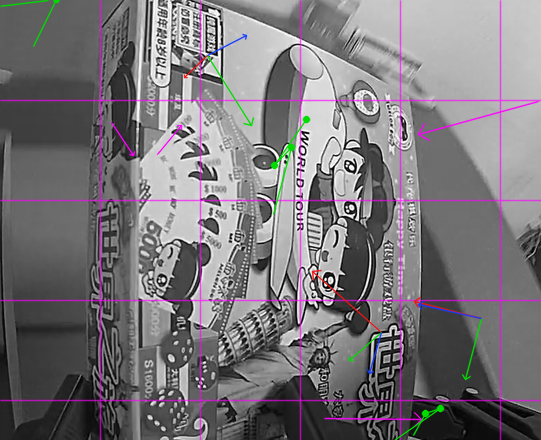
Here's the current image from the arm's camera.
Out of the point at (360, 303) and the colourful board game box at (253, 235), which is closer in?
the colourful board game box at (253, 235)
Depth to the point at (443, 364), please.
35.2 centimetres
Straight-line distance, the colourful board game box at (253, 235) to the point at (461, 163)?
77.1 centimetres
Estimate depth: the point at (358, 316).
13.0 centimetres
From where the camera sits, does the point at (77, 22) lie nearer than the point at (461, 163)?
yes
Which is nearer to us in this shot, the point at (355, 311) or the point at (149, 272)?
the point at (149, 272)
